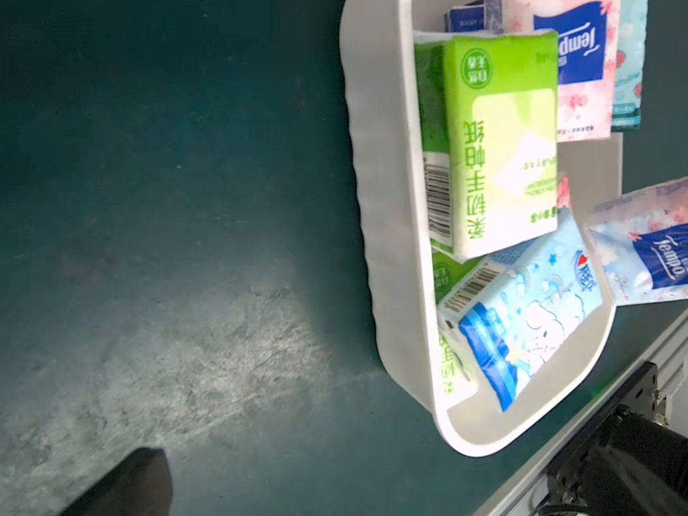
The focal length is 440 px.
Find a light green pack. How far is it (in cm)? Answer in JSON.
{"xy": [484, 77], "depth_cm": 15.1}
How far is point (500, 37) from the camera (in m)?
0.152
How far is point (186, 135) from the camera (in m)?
0.175
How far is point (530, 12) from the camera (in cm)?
17.6
